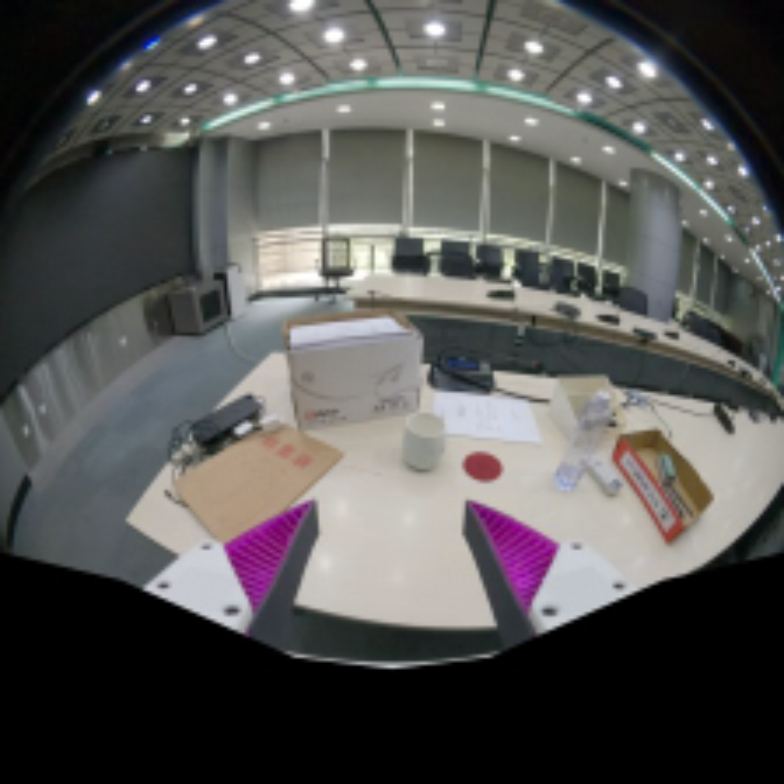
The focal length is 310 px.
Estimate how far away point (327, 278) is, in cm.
450.6
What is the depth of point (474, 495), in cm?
58.2
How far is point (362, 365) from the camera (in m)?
0.691
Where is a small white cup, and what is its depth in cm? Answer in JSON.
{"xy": [425, 442], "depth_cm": 59.4}
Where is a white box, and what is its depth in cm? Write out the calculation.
Position in the image: (355, 369)
Edge pixels: (292, 375), (420, 358)
Apparent size = sqrt((420 - 292)^2 + (375 - 358)^2) = 129 px
Physical size: about 30.3 cm
Distance from the camera = focal length * physical size / apparent size = 310 * 30.3 / 129 = 72.8 cm
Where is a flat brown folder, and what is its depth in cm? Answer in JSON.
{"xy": [253, 477], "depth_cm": 58.7}
